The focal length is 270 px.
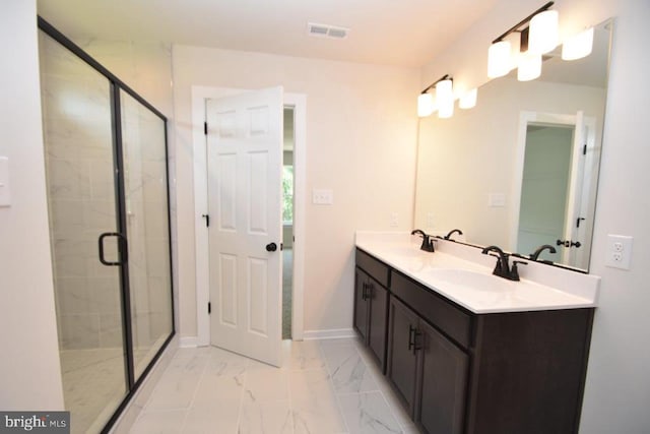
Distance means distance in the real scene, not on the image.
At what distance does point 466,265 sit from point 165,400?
209 centimetres

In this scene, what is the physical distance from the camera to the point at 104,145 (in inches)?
68.9

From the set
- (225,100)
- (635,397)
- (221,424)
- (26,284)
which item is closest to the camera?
(26,284)

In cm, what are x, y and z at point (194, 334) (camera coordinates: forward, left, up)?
(230, 111, -101)

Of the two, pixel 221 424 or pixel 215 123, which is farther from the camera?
pixel 215 123

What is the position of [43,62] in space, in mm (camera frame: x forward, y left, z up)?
(1651, 1726, 946)

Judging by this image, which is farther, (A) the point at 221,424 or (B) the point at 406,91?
(B) the point at 406,91

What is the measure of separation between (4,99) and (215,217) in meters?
1.50

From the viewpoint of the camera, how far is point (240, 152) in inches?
81.5

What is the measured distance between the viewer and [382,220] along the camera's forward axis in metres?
2.47

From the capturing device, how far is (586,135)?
1.19 m

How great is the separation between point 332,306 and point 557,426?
162 cm

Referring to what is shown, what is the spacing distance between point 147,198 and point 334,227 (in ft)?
4.97

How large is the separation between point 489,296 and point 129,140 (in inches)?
93.4

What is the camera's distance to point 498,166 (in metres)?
1.68

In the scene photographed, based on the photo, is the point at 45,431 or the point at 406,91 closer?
the point at 45,431

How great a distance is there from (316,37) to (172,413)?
8.60 ft

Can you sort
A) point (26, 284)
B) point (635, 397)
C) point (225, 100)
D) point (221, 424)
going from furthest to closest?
point (225, 100)
point (221, 424)
point (635, 397)
point (26, 284)

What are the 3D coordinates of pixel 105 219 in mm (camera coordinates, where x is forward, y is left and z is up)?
(1830, 1493, -14)

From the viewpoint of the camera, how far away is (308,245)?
2369 millimetres

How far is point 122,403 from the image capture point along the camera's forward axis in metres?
1.52

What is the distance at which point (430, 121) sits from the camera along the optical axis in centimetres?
232

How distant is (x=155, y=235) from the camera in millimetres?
2172
